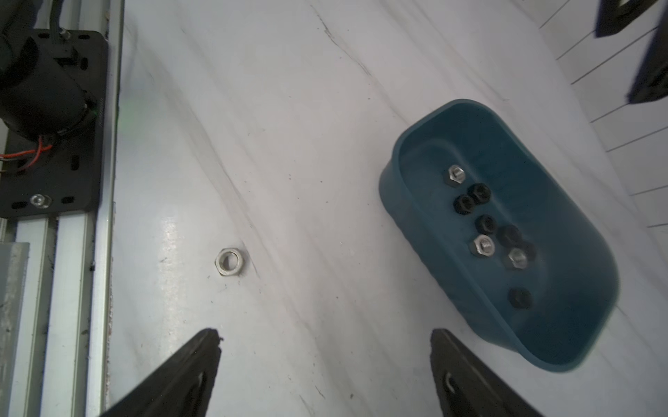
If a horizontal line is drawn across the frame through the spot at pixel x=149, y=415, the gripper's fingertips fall above it.
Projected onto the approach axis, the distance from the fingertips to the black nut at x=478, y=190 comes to 224 millimeters.
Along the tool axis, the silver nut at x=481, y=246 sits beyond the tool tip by 171 millimeters.
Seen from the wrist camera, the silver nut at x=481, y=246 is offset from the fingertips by 186 millimeters to the right.
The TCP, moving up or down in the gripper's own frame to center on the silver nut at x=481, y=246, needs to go 76 millimeters down.
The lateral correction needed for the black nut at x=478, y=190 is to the right.
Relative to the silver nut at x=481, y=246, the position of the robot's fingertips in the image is lower.
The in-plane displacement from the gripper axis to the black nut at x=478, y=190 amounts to 200 millimeters to the right and 29 millimeters down.
